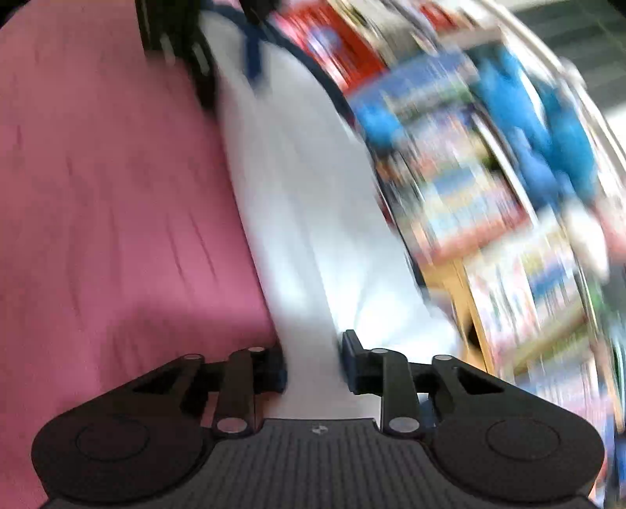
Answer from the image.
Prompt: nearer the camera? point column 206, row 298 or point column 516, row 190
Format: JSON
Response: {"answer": "point column 206, row 298"}

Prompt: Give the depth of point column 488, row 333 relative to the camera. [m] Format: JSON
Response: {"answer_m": 0.383}

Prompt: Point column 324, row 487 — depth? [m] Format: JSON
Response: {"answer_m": 0.039}

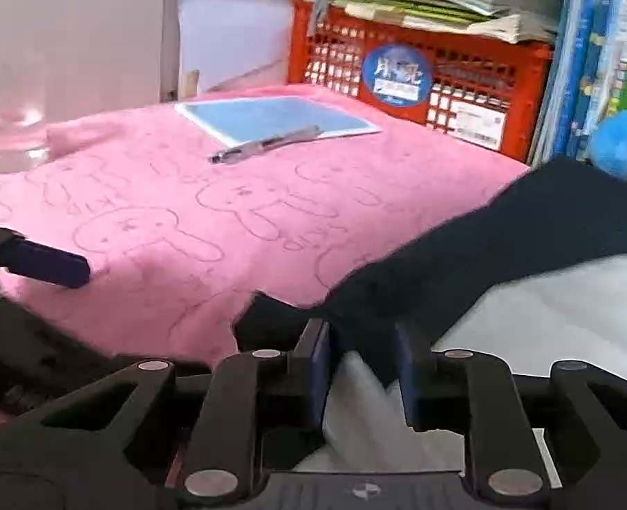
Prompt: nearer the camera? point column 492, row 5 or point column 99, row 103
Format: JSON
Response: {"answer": "point column 492, row 5"}

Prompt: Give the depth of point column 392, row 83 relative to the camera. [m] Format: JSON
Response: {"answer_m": 0.605}

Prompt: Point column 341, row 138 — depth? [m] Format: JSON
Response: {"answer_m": 0.540}

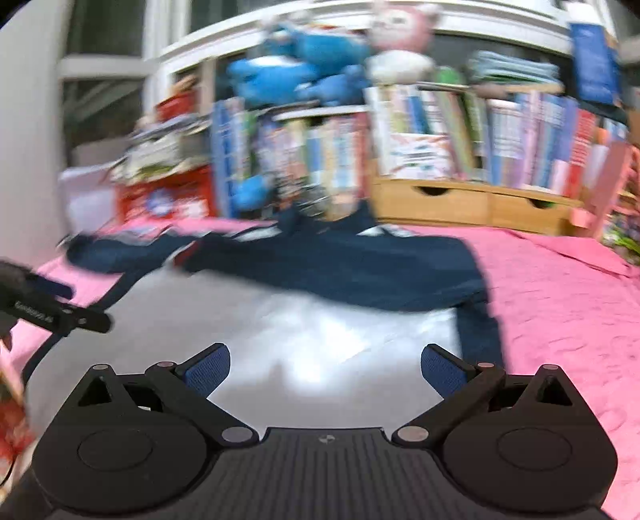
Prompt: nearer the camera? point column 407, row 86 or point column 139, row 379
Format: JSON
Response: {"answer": "point column 139, row 379"}

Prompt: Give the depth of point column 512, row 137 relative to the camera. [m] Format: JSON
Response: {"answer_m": 0.473}

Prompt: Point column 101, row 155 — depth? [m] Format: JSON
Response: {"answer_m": 0.648}

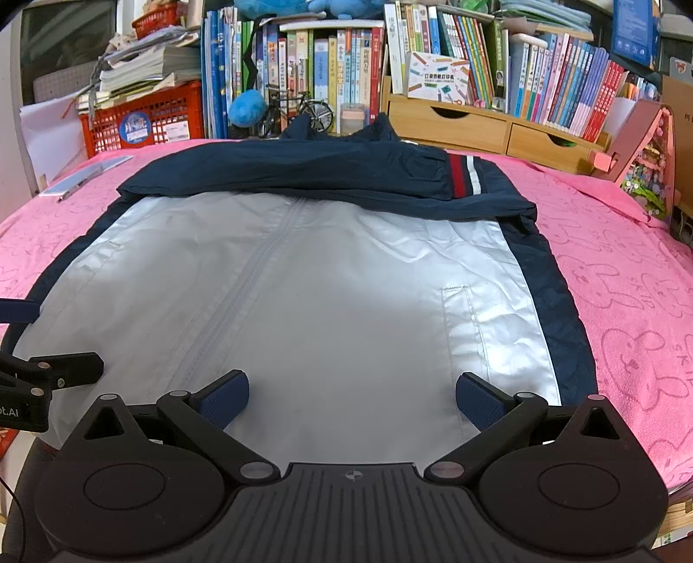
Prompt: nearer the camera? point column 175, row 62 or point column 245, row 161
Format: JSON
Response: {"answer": "point column 245, row 161"}

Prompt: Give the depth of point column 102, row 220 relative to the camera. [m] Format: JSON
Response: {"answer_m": 0.273}

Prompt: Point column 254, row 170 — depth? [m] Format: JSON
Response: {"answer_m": 0.307}

